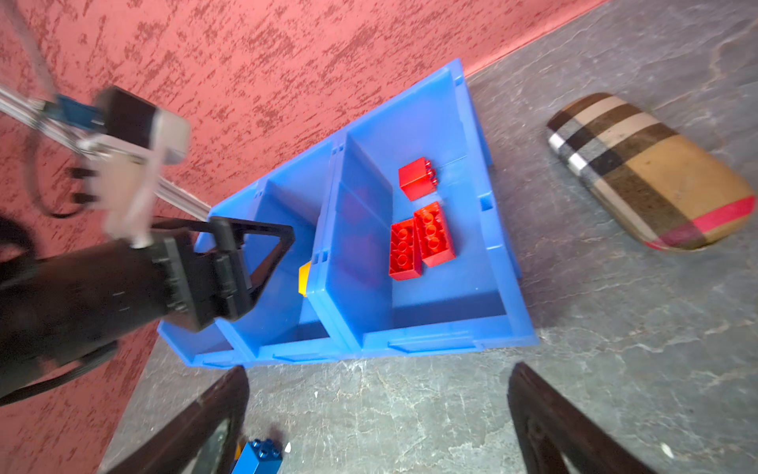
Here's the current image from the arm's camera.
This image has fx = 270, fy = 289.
To reach where the plaid case seen at (667, 190) sits, must the small blue lego seen at (261, 456) move closer to the camera or farther from the camera? Answer: closer
Where the red lego seen at (417, 175) is the reference, is the small blue lego seen at (261, 456) right or left of it in the photo? Answer: left
Does moving the plaid case seen at (667, 190) to where the red lego seen at (417, 175) is mean moving it farther from the camera or closer to the camera? Answer: farther
Moving the plaid case seen at (667, 190) toward the small blue lego seen at (261, 456): is that a move to the left or to the right in this view? Answer: left
So the gripper's too far from the plaid case seen at (667, 190) — which way should it move in the image, up or down? Answer: up
To decrease the distance from the small blue lego seen at (261, 456), which vertical direction in the image should the gripper take? Answer: down
